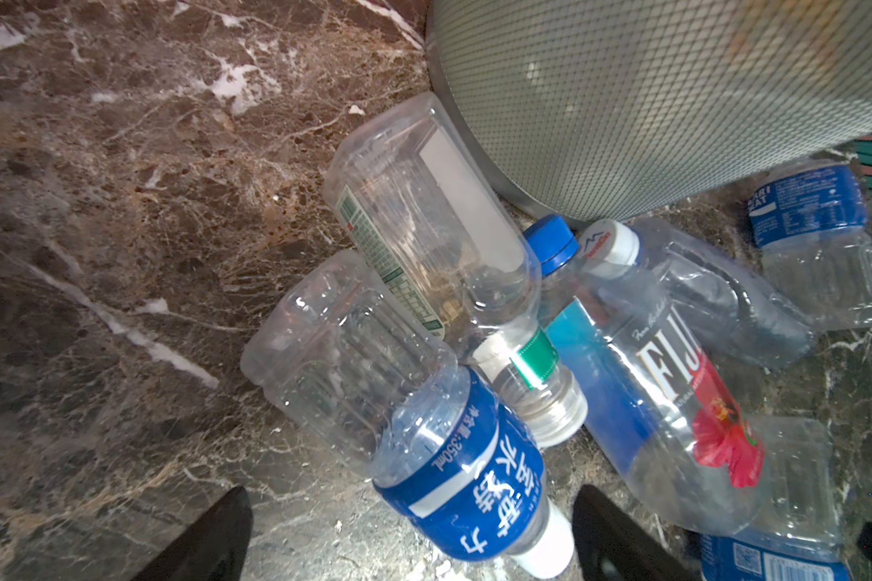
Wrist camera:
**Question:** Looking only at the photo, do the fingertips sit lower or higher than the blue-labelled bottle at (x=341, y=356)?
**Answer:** Lower.

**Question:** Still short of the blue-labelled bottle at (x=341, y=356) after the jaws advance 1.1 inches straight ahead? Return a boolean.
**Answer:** True

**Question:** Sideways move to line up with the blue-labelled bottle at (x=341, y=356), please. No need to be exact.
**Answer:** Left: 2 centimetres.

